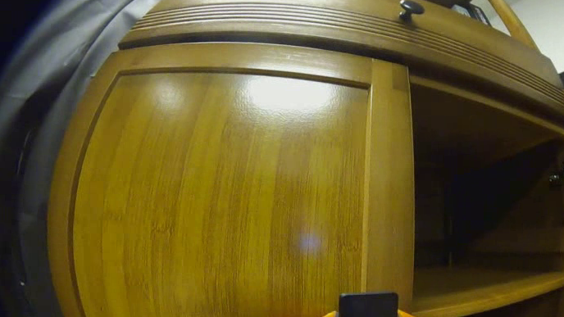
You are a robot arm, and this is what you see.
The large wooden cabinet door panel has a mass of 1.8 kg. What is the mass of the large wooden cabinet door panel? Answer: The large wooden cabinet door panel has a mass of 1.8 kg.
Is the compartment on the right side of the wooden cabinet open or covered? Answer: The compartment on the right is open.
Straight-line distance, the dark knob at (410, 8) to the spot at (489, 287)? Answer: Approx. 337 millimetres
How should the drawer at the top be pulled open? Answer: Grip its knob and pull gently.
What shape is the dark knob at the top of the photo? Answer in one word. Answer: Round
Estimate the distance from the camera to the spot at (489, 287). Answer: Approx. 175 millimetres
